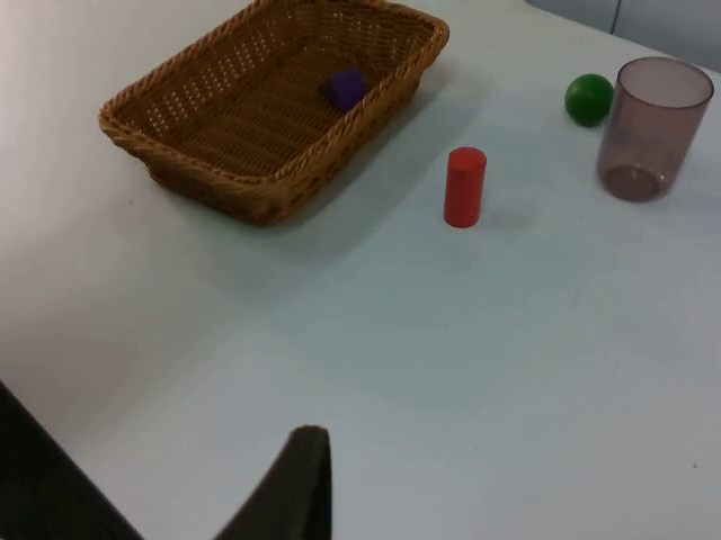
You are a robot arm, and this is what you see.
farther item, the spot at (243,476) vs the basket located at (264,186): The basket located at (264,186).
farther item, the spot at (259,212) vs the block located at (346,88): The block located at (346,88).
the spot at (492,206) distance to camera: 57.8 cm.
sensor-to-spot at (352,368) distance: 47.3 cm.
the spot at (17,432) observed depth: 46.0 cm.
